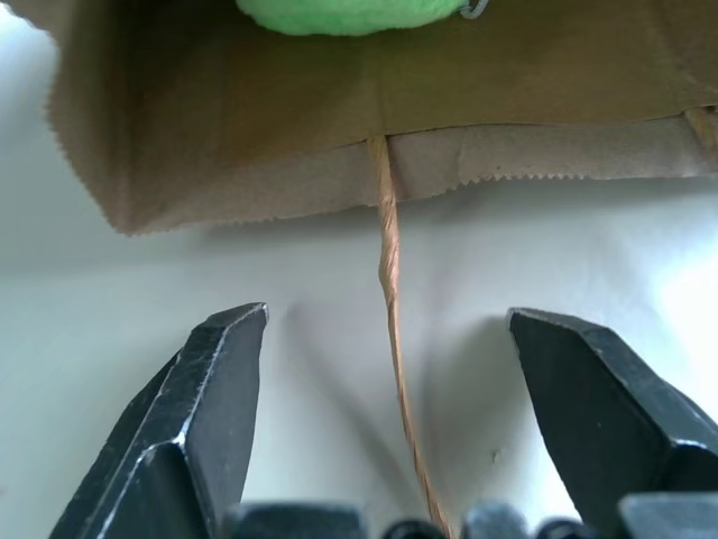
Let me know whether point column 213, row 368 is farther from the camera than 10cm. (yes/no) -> No.
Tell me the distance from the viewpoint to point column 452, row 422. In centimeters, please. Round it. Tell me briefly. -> Somewhere near 10cm.
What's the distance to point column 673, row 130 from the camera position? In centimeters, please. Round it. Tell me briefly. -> The depth is 11cm.
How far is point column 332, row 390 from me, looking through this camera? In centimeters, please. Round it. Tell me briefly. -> That's 10cm.
